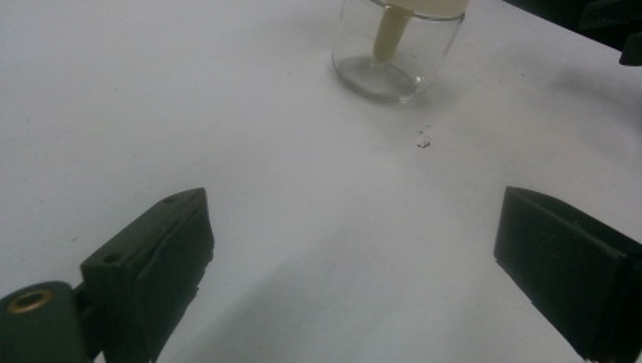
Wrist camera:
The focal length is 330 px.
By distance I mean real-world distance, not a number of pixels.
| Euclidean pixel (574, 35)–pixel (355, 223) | 512 mm. |
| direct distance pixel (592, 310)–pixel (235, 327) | 114 mm. |
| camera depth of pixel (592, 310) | 65 mm. |
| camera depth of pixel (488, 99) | 295 mm. |
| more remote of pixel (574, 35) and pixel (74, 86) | Pixel (574, 35). |
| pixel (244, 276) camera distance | 145 mm. |
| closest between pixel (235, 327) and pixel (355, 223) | Pixel (235, 327). |
